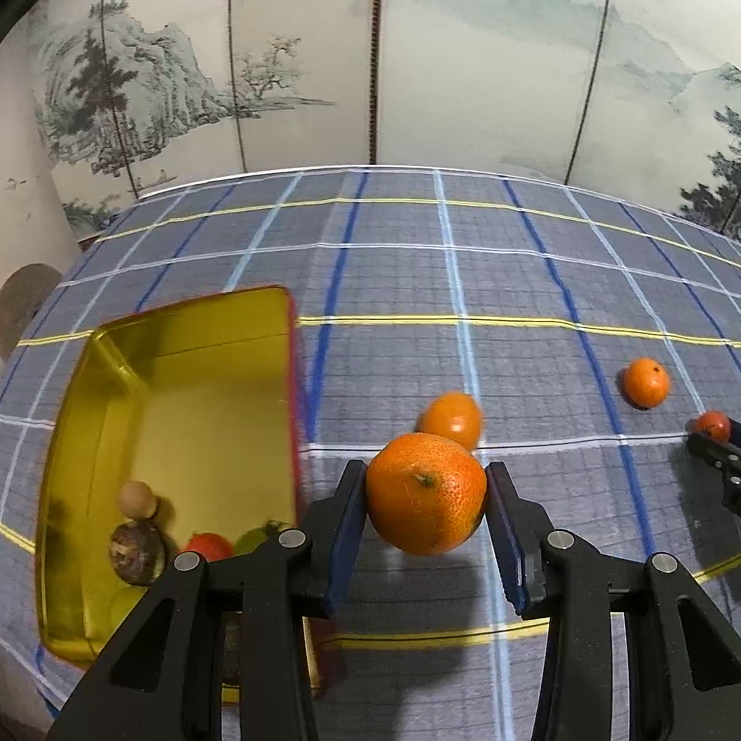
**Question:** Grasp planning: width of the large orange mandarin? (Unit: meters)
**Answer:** 0.036 m.

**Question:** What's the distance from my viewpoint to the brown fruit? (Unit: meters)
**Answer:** 0.128 m.

